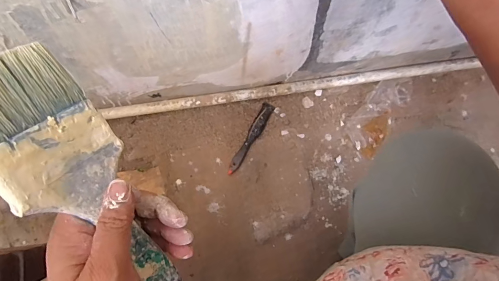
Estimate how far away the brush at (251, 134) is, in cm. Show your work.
Edge pixels: (270, 104), (231, 174)
True span across the view ≈ 17.2 cm
Apparent span = sqrt((270 - 231)^2 + (174 - 104)^2) = 80 px
Focal length ≈ 310 px
Distance = focal length * true span / apparent span = 310 * 17.2 / 80 = 66.7 cm
